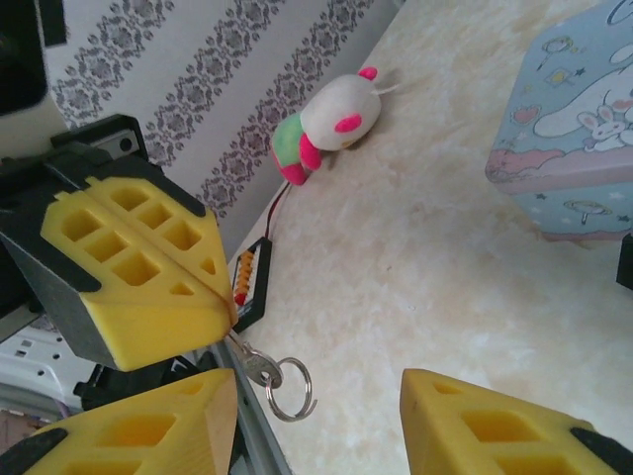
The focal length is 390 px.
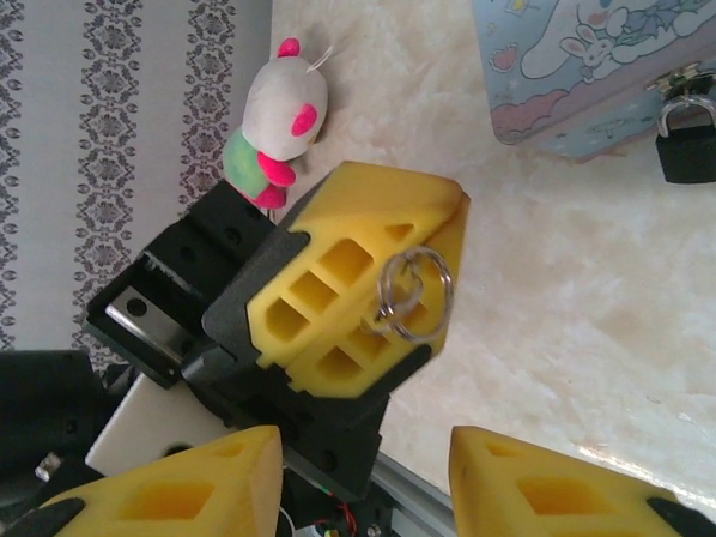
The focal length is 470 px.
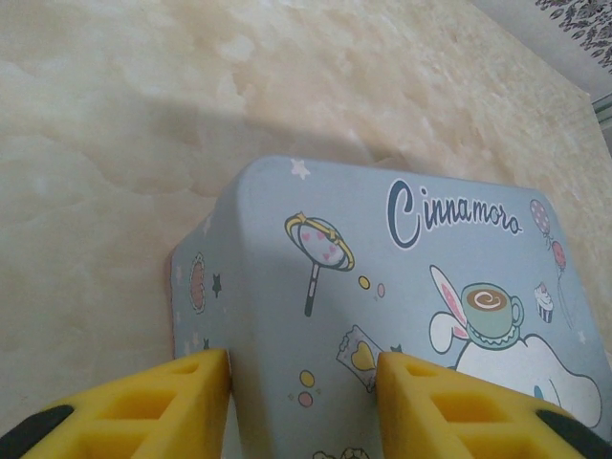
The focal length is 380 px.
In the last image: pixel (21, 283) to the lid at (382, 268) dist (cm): 12
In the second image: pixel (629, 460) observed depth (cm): 27
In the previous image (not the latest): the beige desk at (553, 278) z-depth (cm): 31
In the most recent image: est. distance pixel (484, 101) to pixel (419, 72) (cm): 10
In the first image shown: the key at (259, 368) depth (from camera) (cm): 13
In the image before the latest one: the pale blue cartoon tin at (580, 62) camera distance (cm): 22
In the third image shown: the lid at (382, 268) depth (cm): 11
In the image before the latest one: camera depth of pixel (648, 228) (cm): 27
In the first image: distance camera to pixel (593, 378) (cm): 21
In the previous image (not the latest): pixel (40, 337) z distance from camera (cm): 62
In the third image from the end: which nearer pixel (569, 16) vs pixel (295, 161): pixel (569, 16)
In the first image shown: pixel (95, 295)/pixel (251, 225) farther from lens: pixel (251, 225)
